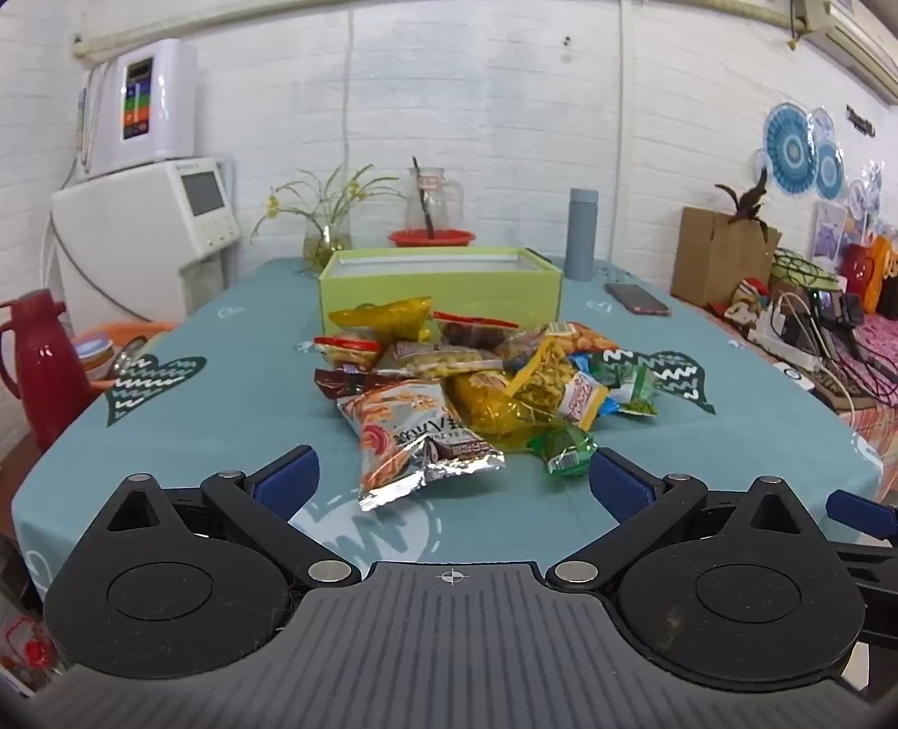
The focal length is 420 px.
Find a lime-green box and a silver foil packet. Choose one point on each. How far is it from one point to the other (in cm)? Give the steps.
Lime-green box: pixel (441, 283), depth ≈ 45.8 cm
Silver foil packet: pixel (418, 443), depth ≈ 25.7 cm
Gap in the image plane ≈ 13.3 cm
Depth gap = 45.8 − 25.7 = 20.1 cm
Distance = √(gap in the image plane² + depth gap²) = √(13.3² + 20.1²) = 24.1 cm
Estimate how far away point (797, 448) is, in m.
0.297
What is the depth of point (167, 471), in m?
0.264
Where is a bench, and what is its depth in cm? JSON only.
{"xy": [169, 427], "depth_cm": 31.6}
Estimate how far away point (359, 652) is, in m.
0.043
